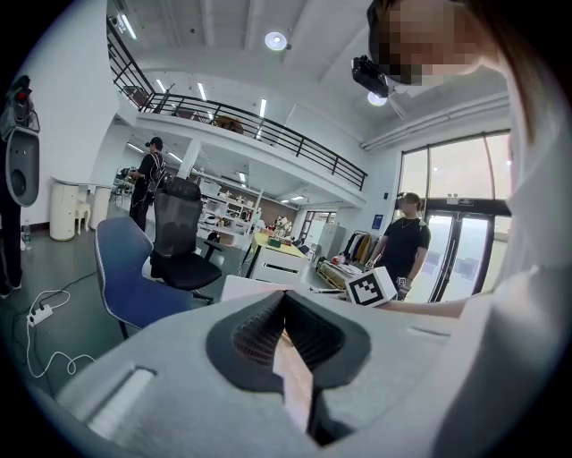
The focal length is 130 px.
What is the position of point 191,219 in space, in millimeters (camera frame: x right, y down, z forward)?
(-923, -57, 1188)

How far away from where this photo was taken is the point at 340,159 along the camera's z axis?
412.2 centimetres

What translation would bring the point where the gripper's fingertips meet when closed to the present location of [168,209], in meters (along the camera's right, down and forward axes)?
(-1.012, -0.188, 0.843)

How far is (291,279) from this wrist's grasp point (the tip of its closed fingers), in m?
0.944

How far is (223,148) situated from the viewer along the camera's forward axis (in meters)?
2.990

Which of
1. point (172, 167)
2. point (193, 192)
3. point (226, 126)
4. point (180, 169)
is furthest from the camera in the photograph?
point (172, 167)

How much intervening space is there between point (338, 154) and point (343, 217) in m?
2.348

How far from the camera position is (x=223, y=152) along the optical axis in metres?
3.471

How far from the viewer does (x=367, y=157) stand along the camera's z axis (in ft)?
14.457

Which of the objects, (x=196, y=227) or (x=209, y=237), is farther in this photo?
(x=209, y=237)

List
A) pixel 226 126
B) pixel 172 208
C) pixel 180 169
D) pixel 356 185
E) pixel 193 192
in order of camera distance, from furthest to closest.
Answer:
pixel 356 185 > pixel 226 126 > pixel 180 169 > pixel 193 192 > pixel 172 208

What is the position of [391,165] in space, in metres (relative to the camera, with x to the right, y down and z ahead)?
(3.378, -1.921, 3.437)

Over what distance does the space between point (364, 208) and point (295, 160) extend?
2765mm

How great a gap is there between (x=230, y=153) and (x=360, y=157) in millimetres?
4462

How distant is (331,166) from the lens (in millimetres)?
4101

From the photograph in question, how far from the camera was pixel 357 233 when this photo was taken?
12.293 feet

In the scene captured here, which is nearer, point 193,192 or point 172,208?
point 172,208

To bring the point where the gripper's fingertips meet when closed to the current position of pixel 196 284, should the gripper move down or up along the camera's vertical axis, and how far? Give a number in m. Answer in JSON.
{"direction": "down", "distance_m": 0.377}

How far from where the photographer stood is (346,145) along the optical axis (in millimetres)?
4149

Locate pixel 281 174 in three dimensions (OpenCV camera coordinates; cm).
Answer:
(-8.6, -155.8, 401.6)

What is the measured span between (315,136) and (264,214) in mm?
4635

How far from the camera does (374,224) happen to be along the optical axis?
3.620m

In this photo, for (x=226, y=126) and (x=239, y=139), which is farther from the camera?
(x=226, y=126)

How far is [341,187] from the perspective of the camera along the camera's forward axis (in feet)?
12.579

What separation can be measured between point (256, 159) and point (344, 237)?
384.7 cm

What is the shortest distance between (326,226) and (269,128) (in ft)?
12.847

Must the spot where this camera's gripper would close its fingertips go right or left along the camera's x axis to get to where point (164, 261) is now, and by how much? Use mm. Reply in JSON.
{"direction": "left", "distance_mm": 964}
